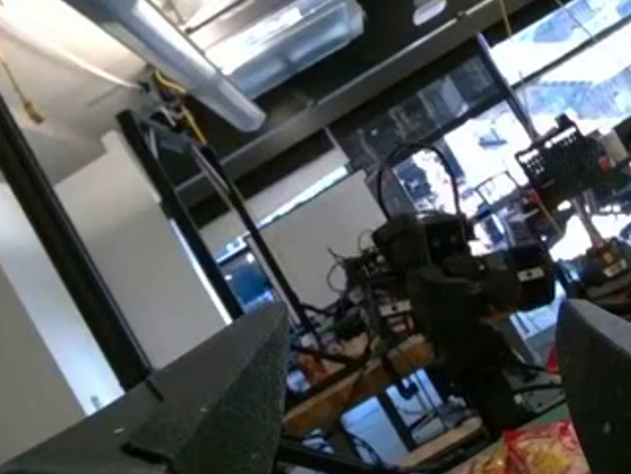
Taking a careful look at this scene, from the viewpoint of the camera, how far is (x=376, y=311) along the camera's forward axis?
0.595 m

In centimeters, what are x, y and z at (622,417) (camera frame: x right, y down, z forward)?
(4.0, 2.4, 8.1)

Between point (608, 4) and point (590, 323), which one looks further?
point (608, 4)

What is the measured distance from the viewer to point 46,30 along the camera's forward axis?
294.6cm

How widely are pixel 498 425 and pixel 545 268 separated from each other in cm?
22.8

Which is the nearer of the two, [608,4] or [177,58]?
[177,58]

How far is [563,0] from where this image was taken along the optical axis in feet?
12.827

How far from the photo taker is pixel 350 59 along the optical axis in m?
4.096

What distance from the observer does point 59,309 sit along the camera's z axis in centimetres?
323.7

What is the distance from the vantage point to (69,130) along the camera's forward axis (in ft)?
11.817

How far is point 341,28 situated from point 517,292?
11.176 feet

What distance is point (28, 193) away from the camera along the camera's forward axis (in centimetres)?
57.3

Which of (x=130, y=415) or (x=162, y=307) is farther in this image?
(x=162, y=307)

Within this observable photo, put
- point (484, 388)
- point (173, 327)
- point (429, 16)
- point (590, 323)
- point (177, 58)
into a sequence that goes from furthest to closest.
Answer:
point (429, 16)
point (173, 327)
point (177, 58)
point (484, 388)
point (590, 323)

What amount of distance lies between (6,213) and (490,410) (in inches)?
123.12

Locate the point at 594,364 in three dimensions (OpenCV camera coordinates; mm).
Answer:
(40, 18, 88)

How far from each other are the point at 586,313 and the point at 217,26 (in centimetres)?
340.6

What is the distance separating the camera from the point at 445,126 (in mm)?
3982

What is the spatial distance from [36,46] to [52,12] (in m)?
0.181

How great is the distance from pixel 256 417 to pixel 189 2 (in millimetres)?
3147

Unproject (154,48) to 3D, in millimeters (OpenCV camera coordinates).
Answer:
(-643, -765, 2677)

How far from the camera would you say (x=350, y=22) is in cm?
374.4

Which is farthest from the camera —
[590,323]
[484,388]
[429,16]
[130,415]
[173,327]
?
[429,16]
